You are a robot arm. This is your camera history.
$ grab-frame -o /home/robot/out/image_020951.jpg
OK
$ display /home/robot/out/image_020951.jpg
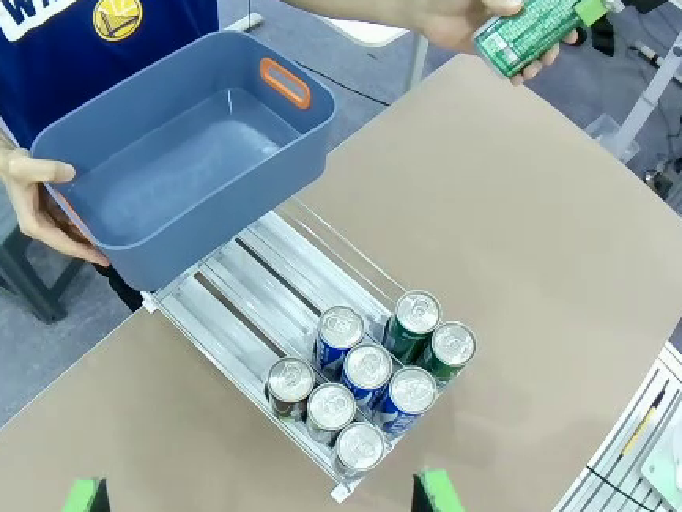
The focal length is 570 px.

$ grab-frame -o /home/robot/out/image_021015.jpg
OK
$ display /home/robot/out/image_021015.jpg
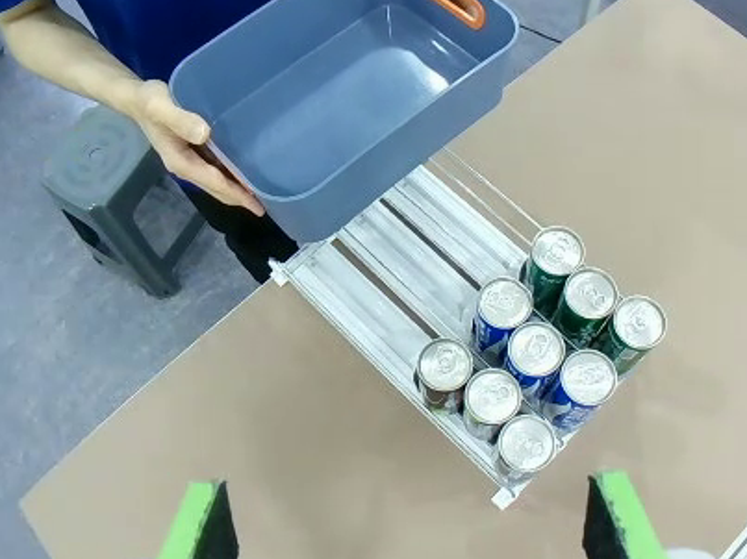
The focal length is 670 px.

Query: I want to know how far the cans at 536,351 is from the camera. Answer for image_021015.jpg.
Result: 59.1cm
